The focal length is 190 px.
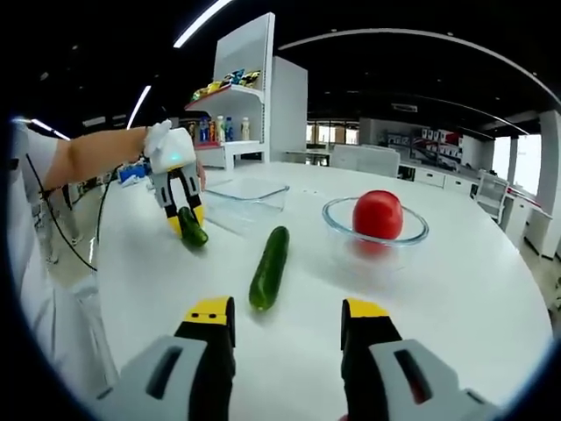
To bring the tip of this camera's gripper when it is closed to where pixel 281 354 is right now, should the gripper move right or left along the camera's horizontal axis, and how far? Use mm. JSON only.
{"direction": "left", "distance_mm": 20}

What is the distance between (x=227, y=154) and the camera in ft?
3.336

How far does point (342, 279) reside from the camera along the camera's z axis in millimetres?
222

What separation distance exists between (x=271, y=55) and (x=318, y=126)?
4.886m

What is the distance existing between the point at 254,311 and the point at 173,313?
0.095 metres

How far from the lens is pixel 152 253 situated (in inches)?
9.90

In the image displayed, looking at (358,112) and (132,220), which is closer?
(132,220)

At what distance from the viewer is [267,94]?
1.133m

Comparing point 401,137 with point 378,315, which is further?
point 401,137

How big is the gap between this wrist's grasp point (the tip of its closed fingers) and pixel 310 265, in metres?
0.128

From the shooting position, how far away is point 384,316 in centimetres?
7.7

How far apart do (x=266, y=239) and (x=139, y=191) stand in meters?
0.772

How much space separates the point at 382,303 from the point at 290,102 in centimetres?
341.2

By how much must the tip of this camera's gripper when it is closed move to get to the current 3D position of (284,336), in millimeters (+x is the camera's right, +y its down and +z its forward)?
(-18, 64, 18)

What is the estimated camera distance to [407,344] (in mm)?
48

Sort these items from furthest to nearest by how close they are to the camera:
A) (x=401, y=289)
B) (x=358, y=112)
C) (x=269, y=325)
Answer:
(x=358, y=112) > (x=401, y=289) > (x=269, y=325)

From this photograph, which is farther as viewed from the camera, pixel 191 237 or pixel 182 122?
pixel 182 122

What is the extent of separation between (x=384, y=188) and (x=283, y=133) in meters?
2.616

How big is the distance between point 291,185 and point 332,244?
0.402 m

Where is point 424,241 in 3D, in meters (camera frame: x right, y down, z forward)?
(0.266, 0.062, 0.295)

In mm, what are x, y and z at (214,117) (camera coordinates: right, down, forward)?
(-686, -826, 1401)

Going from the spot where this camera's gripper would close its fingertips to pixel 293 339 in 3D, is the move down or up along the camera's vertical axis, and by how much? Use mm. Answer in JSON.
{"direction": "down", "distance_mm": 65}

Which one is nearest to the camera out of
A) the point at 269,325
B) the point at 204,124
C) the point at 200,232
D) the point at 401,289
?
the point at 269,325

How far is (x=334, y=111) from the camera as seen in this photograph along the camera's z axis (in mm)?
5198

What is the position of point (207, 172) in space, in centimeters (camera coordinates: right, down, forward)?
(-50.3, -22.9, 101.4)

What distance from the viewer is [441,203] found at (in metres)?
0.520

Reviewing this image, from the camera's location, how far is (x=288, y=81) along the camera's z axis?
2725 mm
